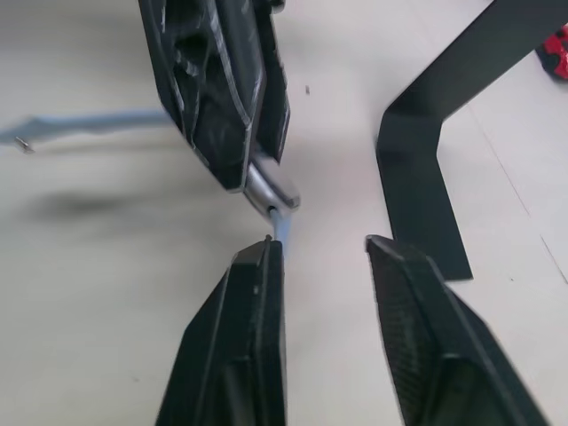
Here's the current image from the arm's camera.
The nearer to the camera, of the surface at [474, 74] and the surface at [27, 153], is the surface at [27, 153].
The distance from the camera to the surface at [438, 300] comes out to 6.5 centimetres.
The surface at [457, 301] sits 6.5 centimetres from the camera.
Given the surface at [224, 287] and the surface at [406, 131], the farther one from the lens is the surface at [406, 131].
